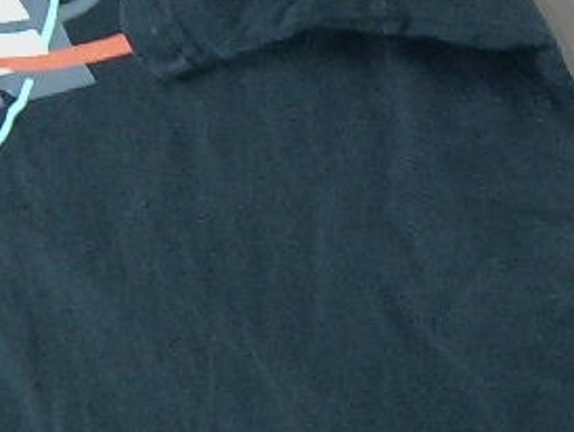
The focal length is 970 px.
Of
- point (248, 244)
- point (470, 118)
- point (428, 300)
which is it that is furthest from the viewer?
point (248, 244)

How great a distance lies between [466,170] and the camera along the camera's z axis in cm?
30.4

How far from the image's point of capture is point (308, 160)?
1.106 feet

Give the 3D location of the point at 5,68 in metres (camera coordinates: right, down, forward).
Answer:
(-0.112, -0.060, 0.405)

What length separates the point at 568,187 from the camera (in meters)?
0.287

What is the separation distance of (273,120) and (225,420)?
0.116 m

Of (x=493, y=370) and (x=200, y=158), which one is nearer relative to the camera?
(x=493, y=370)

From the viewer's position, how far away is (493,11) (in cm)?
28.6

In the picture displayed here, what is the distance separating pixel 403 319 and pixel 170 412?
11.2 centimetres

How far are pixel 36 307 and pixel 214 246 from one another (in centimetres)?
9.5

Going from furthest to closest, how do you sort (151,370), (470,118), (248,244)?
(151,370)
(248,244)
(470,118)

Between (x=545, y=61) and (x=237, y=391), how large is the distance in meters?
0.170

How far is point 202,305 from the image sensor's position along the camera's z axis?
37.2cm

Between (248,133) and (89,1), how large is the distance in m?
0.085

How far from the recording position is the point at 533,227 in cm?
29.6

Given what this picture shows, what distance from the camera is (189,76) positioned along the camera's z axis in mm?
358

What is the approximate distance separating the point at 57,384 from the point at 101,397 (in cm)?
2.3

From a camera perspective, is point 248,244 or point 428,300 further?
point 248,244

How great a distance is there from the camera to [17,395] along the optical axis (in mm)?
432

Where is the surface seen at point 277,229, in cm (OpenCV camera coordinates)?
(-0.3, 0.5, 34.9)

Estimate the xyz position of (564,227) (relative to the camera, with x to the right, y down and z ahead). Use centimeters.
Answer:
(8.5, 0.4, 29.1)

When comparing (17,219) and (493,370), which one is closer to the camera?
(493,370)

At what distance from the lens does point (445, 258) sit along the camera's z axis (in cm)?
31.4
